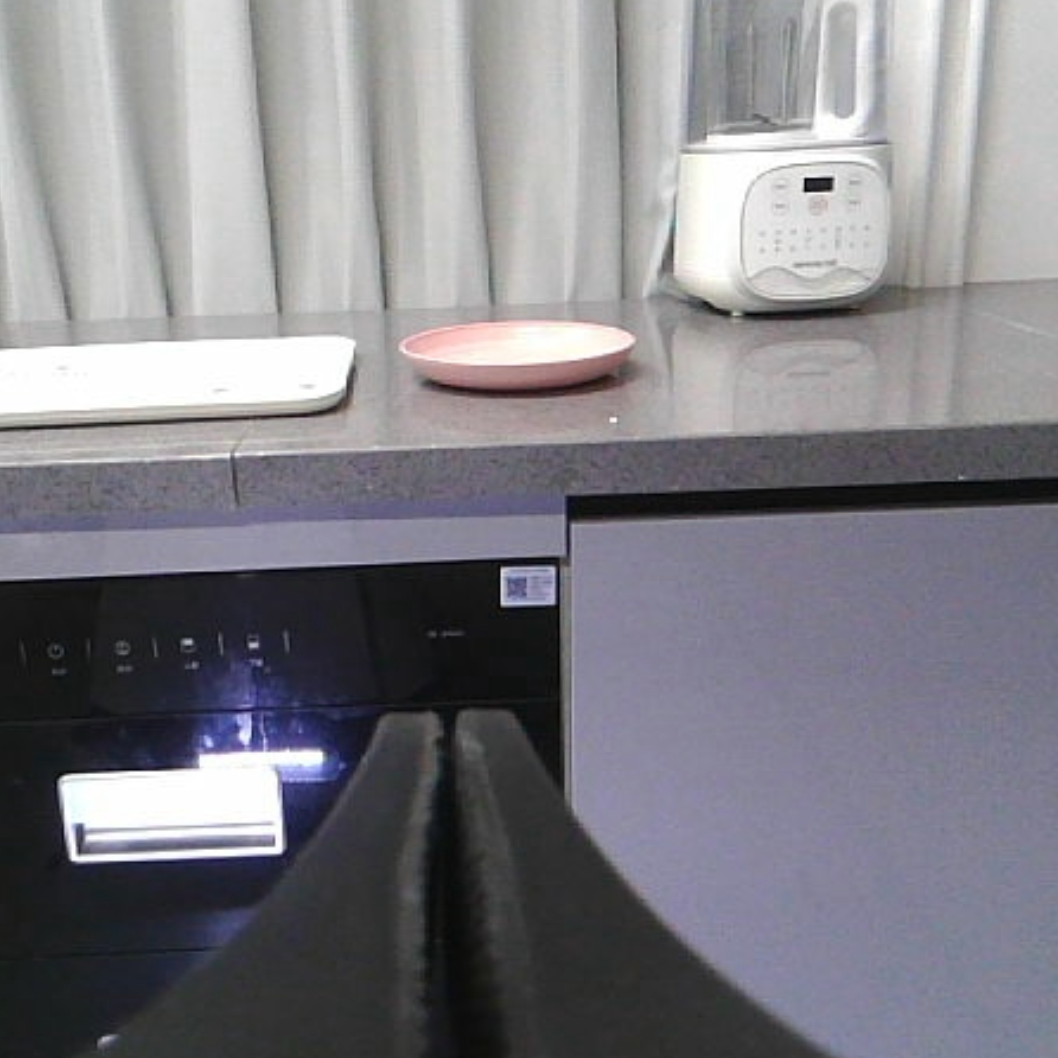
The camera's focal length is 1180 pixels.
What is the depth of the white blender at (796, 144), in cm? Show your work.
Physical size ≈ 19.6 cm
Endpoints: (686, 144), (888, 144)
Size in the image = 888 − 686 = 202 px
Depth = focal length × physical size / size in the image = 1180 × 19.6 / 202 = 114.5 cm
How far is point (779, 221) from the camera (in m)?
1.149
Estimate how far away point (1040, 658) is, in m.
0.843
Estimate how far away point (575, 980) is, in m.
0.072
